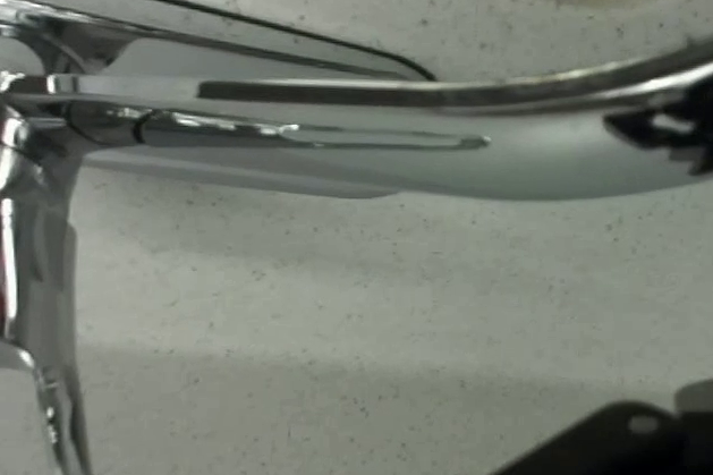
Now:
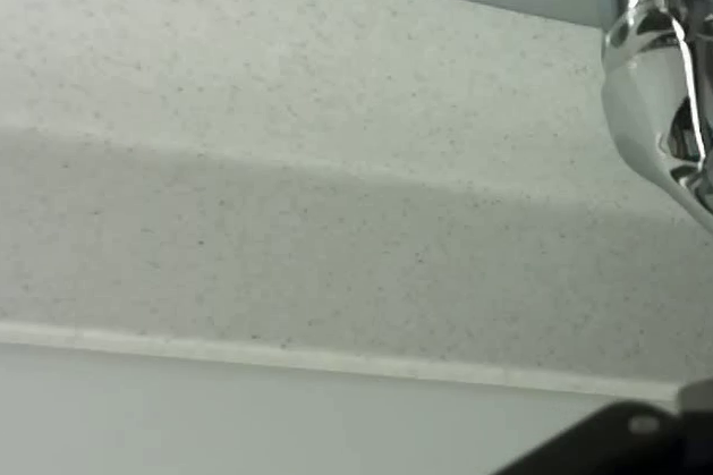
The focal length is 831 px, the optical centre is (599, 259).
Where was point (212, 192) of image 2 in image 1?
out of view
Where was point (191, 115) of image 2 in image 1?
out of view
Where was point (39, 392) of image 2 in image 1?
out of view
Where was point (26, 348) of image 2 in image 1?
out of view
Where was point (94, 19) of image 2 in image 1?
out of view
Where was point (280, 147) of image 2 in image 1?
out of view
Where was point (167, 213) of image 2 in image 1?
out of view
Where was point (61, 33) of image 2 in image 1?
out of view
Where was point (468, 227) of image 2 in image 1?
out of view
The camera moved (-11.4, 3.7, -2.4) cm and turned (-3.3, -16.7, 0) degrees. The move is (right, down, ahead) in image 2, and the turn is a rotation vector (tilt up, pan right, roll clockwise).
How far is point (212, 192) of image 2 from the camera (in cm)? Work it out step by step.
Match in image 1: out of view, so can't triangulate
Depth ≈ 36.8 cm
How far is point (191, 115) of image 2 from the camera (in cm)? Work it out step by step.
Match in image 1: out of view, so can't triangulate
Depth ≈ 36.4 cm
